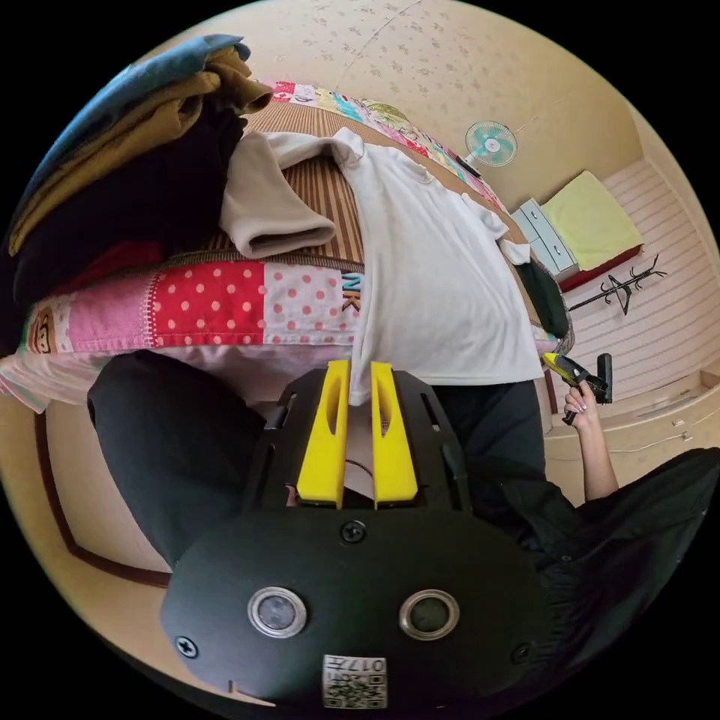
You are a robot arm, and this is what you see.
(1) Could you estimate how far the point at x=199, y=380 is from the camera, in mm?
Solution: 192mm.
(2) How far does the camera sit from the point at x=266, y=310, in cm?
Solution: 18.4cm.
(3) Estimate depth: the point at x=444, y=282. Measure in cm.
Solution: 29.7cm.
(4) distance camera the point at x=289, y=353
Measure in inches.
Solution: 8.9in.
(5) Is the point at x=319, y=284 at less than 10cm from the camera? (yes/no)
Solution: No.
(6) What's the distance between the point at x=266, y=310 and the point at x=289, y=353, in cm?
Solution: 5.8cm.
